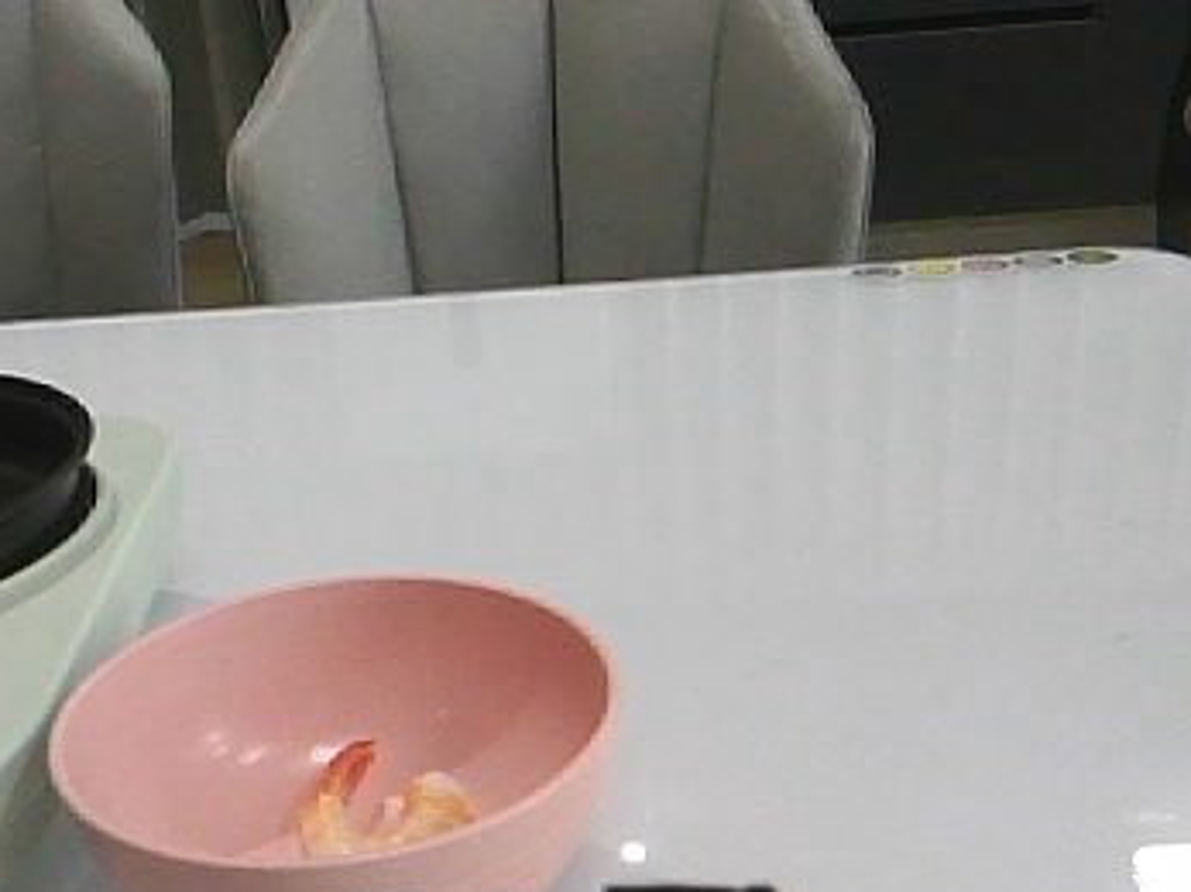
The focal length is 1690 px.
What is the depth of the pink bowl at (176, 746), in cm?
39.0
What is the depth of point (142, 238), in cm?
168.4
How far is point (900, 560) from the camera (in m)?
0.578
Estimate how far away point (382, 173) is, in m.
1.303
